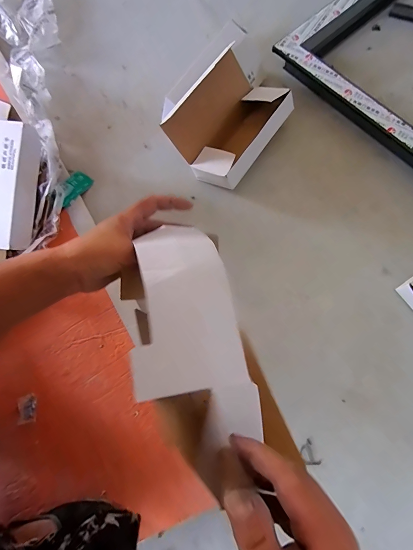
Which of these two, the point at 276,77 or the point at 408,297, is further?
the point at 276,77

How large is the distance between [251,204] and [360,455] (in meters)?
0.46

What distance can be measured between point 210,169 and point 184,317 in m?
0.36

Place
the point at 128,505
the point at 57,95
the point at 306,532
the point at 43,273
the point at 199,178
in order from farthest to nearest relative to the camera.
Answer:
1. the point at 57,95
2. the point at 199,178
3. the point at 128,505
4. the point at 43,273
5. the point at 306,532

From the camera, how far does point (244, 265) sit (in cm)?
55.2

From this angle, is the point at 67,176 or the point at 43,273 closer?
the point at 43,273

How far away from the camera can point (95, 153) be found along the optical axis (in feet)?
2.11

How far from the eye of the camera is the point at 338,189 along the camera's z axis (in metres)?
0.59

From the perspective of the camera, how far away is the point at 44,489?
46.8 centimetres

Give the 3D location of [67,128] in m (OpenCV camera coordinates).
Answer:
(-0.299, -0.315, 0.655)

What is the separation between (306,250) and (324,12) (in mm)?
515

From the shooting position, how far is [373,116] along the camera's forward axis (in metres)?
0.57

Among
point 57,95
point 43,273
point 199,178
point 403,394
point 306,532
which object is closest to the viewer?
point 306,532

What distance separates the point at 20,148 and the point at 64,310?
287mm

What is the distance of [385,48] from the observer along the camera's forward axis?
0.69 meters

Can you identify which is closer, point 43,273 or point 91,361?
point 43,273

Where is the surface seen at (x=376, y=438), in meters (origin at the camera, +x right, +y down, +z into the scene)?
(0.272, 0.260, 0.485)

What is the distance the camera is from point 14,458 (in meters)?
0.47

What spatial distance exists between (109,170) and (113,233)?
40.1 centimetres

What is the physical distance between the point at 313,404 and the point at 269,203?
364mm

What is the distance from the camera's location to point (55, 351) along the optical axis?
51.4 centimetres

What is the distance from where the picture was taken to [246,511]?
0.16 metres

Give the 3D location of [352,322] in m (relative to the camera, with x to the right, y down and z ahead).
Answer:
(0.244, 0.079, 0.510)
